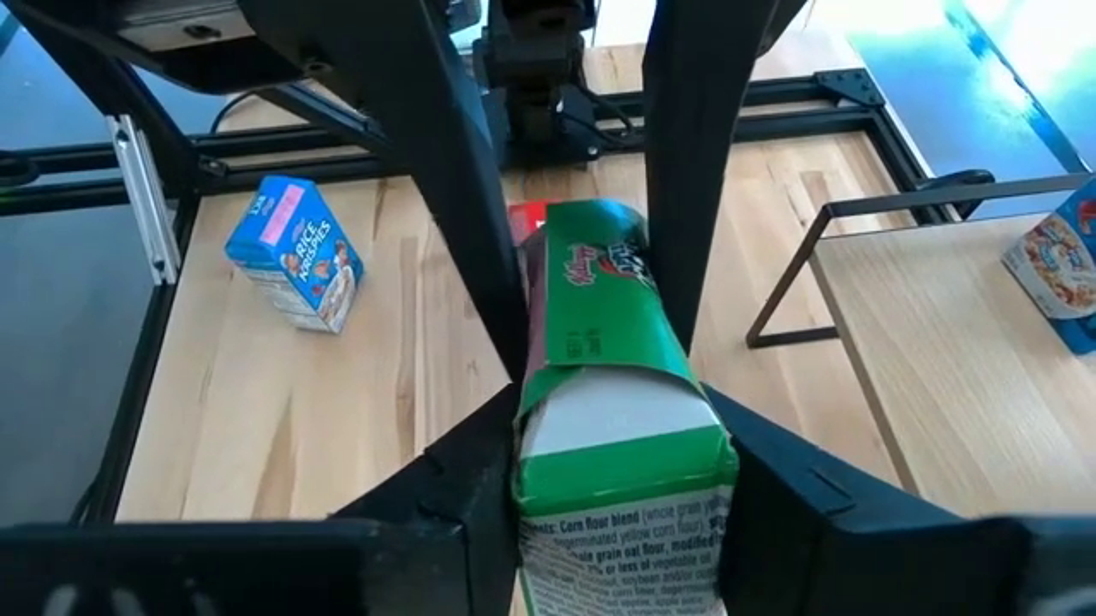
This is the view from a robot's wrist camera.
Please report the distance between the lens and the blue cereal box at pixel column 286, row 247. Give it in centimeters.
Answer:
Its depth is about 40.9 centimeters.
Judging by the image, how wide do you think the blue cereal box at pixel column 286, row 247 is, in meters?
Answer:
It's about 0.081 meters across.
